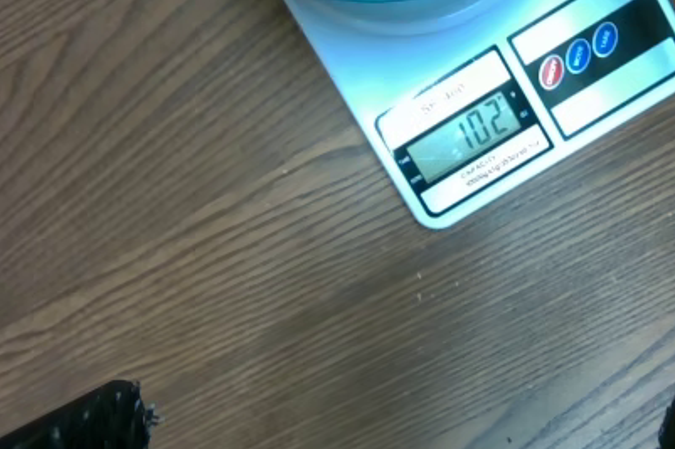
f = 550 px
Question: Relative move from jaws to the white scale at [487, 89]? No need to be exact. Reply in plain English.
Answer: 1 inch right, 1 inch up and 7 inches forward in the gripper frame.

